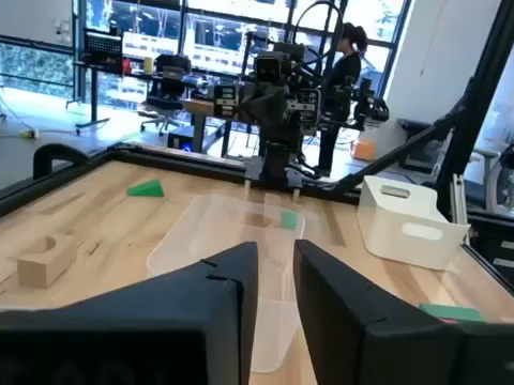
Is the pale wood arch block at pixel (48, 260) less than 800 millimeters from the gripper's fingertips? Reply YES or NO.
YES
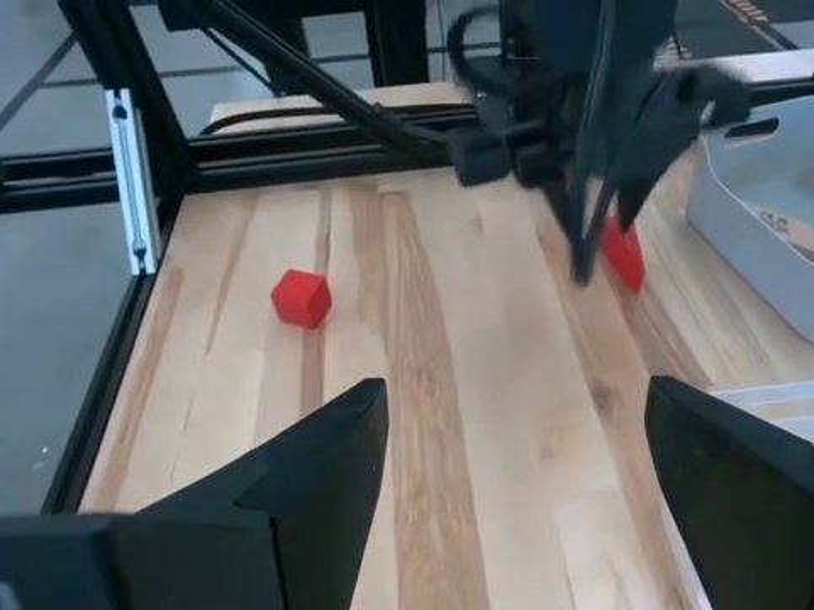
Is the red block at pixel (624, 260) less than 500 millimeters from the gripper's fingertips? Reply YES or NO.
YES
